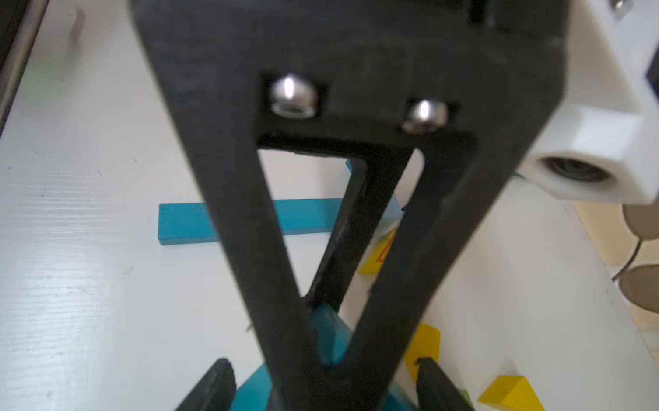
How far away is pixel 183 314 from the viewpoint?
224mm

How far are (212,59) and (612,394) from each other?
0.523 m

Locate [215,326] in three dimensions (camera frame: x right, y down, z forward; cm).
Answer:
(-9.0, 9.0, 22.9)

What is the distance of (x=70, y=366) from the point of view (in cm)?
18.8

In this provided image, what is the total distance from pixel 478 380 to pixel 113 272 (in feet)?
1.124

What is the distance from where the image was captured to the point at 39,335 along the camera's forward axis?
0.618ft

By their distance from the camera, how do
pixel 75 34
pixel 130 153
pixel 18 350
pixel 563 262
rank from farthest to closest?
pixel 563 262
pixel 75 34
pixel 130 153
pixel 18 350

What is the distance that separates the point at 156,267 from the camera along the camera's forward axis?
231mm

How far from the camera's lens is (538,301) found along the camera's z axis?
0.373 meters

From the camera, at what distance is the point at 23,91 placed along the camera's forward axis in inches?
9.86

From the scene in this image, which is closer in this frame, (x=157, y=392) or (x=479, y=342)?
(x=157, y=392)

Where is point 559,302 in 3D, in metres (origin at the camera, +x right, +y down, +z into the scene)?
(0.298, 0.117, 0.388)

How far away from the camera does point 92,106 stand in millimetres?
267

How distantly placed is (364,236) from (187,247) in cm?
20.1

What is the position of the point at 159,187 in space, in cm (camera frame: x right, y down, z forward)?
(-15.1, -1.5, 25.8)

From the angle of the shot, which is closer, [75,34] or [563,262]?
[75,34]

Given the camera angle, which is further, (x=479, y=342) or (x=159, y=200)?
(x=479, y=342)

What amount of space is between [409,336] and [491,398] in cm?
29.9

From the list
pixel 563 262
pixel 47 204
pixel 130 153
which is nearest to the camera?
pixel 47 204

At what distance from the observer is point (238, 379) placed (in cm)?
22.0

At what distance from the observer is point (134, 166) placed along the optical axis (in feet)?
0.845

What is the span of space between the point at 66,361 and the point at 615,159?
0.292m

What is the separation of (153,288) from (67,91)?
19.4cm
